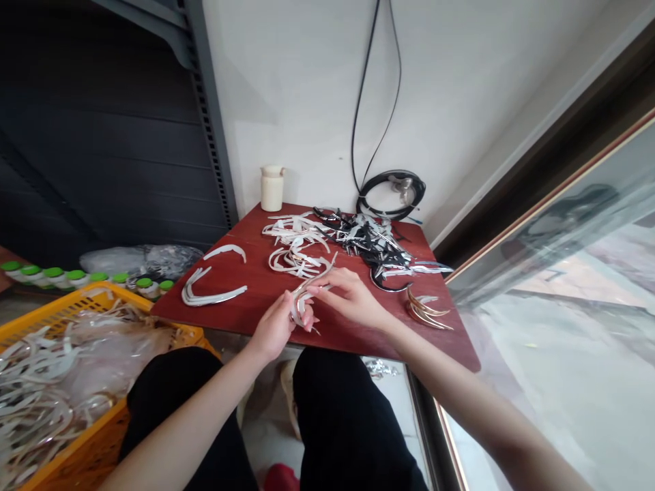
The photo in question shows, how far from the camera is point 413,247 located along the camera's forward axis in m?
0.664

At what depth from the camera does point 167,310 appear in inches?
14.40

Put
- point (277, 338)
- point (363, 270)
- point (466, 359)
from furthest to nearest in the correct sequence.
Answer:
point (363, 270), point (466, 359), point (277, 338)

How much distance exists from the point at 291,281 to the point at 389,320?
232 mm

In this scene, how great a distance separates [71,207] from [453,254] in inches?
62.16

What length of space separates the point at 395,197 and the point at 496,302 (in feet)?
3.844

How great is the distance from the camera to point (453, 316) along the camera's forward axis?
0.463 m

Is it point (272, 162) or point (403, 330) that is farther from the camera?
point (272, 162)

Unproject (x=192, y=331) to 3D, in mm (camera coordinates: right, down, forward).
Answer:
(-358, 305, 550)

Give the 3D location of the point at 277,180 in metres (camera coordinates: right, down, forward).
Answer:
(-0.149, -0.253, 0.622)

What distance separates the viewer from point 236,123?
57.0cm

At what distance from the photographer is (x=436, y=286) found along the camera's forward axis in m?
0.526

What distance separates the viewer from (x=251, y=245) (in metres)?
0.540

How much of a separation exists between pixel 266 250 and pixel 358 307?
0.323 m

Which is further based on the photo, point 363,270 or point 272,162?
point 272,162

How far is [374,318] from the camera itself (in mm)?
294

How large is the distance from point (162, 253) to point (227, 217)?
1.316 feet

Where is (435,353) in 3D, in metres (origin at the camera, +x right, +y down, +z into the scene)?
(0.135, 0.182, 0.280)

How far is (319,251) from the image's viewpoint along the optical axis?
22.29 inches

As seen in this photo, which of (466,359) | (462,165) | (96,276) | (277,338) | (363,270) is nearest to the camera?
(277,338)

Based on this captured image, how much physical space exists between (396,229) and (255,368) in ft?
2.155

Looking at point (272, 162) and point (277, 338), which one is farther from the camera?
point (272, 162)

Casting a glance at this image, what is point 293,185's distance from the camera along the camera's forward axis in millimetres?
705
